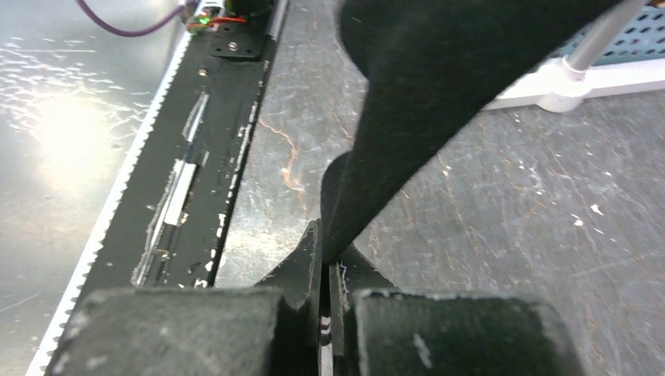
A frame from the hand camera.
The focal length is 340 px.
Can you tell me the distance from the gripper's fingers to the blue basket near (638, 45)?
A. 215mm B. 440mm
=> B
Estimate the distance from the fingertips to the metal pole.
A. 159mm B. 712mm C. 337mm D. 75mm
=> C
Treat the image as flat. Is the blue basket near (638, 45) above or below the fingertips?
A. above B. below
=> A
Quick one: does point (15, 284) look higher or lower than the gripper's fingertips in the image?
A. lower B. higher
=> A
